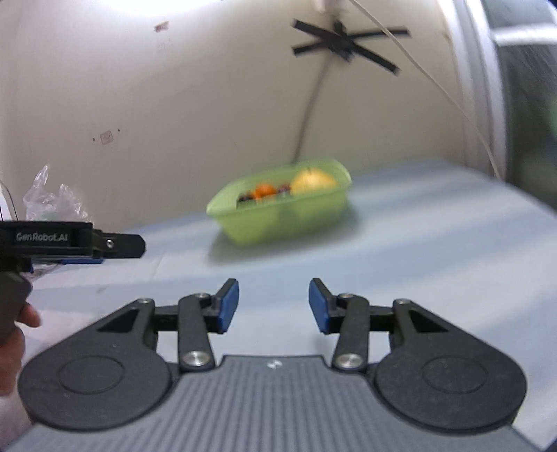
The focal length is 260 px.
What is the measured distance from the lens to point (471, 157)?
40.7 cm

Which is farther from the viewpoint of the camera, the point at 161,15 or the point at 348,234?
the point at 161,15

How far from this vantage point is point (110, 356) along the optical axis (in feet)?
0.16

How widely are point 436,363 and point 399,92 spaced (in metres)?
0.48

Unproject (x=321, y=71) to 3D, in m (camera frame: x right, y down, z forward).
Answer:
(0.087, -0.261, 0.388)

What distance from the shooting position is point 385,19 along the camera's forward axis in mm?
329

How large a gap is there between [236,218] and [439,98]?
446 mm

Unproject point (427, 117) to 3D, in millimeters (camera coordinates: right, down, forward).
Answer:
(299, -201, 402)

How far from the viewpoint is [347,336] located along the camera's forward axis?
0.07 m

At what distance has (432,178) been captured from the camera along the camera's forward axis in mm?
350

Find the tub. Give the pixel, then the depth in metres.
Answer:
(282,212), 0.269 metres

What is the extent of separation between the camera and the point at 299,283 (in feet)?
0.70

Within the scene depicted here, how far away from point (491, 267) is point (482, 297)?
38 millimetres

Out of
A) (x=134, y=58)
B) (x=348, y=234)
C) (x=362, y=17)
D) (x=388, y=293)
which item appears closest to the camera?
(x=388, y=293)

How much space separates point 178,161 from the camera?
0.47 metres

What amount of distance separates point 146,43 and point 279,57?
26.6cm

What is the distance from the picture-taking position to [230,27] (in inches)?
14.16

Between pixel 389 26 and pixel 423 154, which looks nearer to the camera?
pixel 389 26
